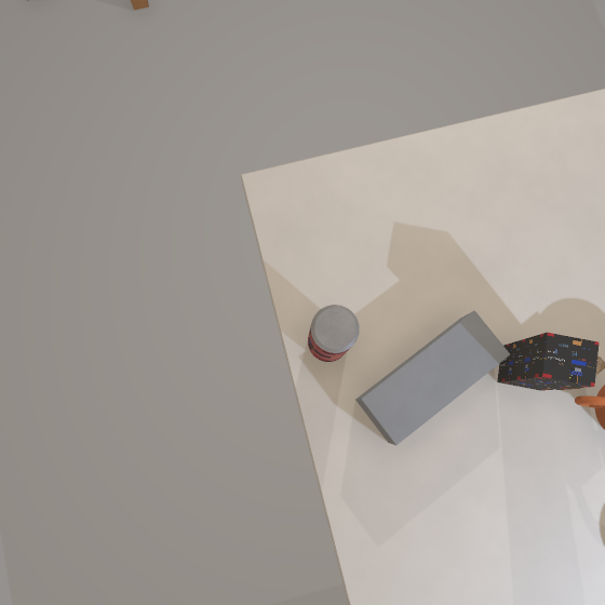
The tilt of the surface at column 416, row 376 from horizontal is 0°.
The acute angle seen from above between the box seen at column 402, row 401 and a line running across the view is 37°.
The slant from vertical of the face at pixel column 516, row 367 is 0°.
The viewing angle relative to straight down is 10°.
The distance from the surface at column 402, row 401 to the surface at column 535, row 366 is 15.3 centimetres.
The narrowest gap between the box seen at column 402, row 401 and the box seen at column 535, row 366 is 0.8 centimetres.
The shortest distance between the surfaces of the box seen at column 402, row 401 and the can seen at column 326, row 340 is 5.3 centimetres.
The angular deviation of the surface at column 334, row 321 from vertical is 90°.
